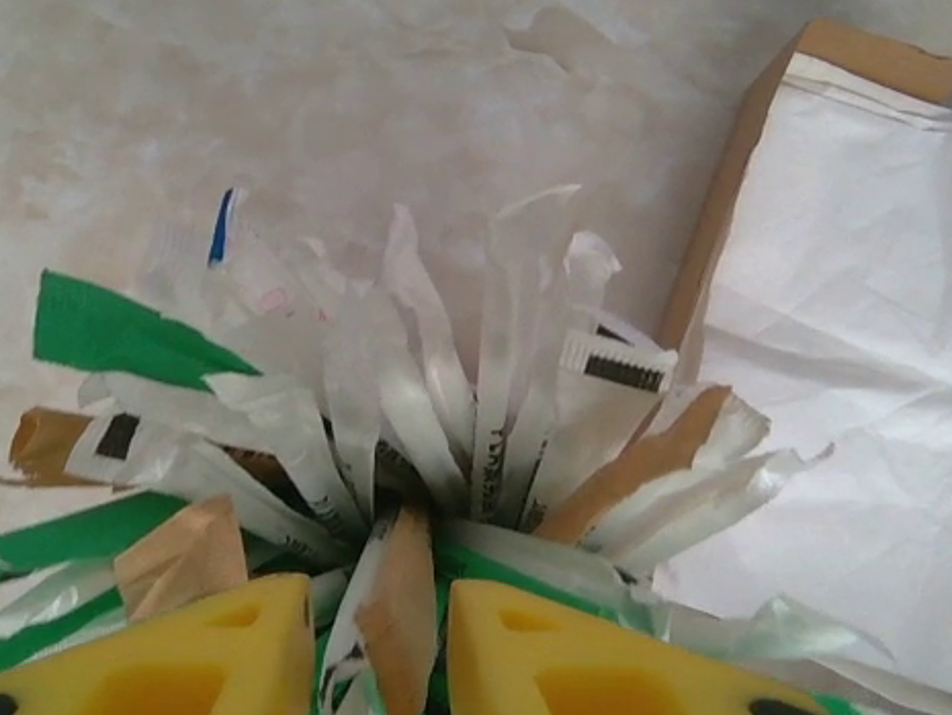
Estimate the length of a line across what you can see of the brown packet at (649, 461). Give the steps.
True size ≈ 3.3 cm
Endpoints: (543, 538), (720, 412)
Size in the image = √((720 - 543)² + (538 - 412)²) = 217 px
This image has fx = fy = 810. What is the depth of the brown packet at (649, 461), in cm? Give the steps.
Distance from the camera = focal length × true size / size in the image = 810 × 3.3 / 217 = 12.3 cm
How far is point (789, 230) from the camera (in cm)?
29.6
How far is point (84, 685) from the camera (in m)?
0.066
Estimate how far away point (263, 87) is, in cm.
36.1
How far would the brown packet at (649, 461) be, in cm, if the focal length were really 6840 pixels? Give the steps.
Distance from the camera = focal length × true size / size in the image = 6840 × 3.3 / 217 = 104.0 cm
